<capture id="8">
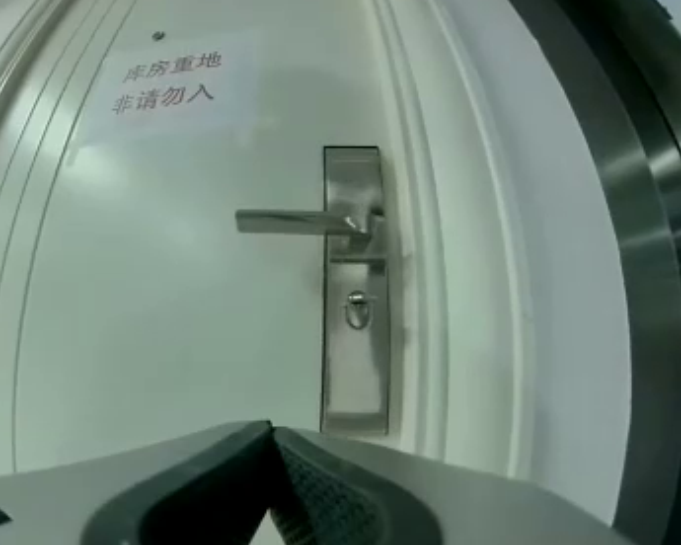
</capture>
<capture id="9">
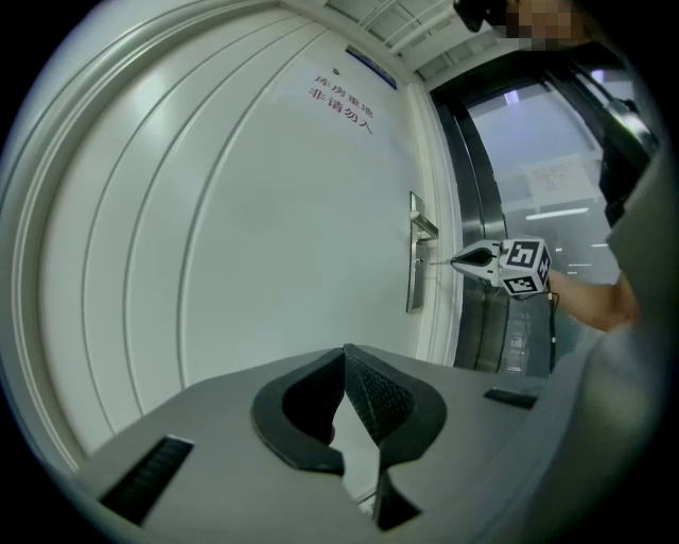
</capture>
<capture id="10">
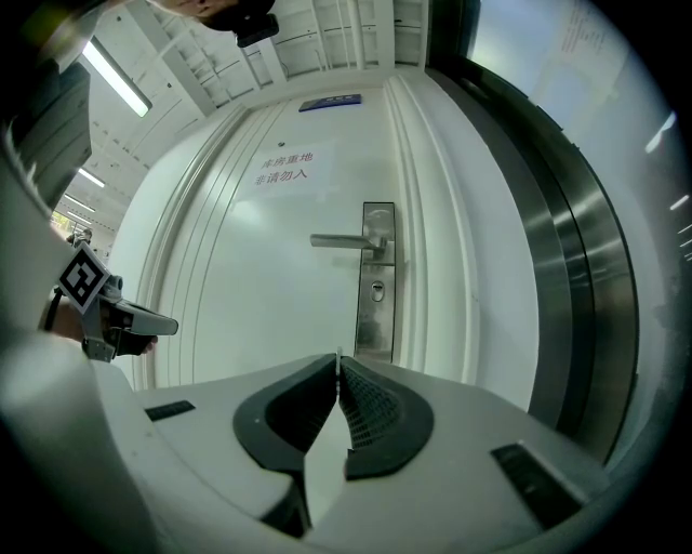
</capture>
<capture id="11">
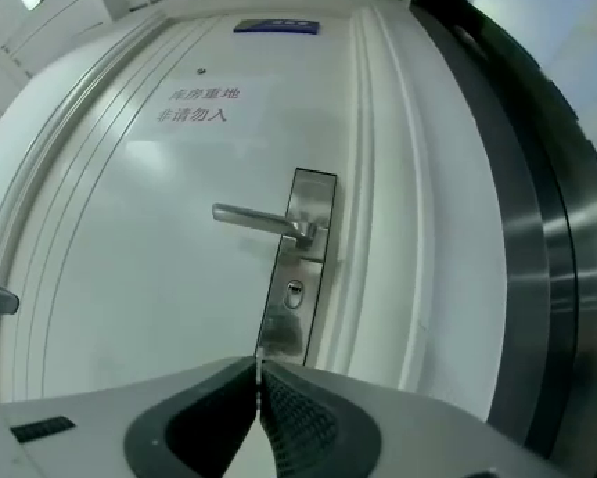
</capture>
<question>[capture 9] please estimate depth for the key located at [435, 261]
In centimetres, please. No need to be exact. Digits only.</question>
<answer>43</answer>
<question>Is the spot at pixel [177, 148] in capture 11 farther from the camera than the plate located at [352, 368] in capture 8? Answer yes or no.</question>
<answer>yes</answer>
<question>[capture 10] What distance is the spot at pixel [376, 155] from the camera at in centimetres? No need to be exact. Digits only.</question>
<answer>41</answer>
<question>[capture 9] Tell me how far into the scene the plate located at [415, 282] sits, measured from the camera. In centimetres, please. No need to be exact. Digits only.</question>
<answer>39</answer>
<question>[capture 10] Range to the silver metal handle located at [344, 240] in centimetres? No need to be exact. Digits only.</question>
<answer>27</answer>
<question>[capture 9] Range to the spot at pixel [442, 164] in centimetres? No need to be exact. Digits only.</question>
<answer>50</answer>
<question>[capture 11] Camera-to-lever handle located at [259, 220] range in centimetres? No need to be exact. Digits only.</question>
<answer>25</answer>
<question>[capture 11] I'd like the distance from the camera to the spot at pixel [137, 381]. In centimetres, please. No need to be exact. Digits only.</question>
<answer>22</answer>
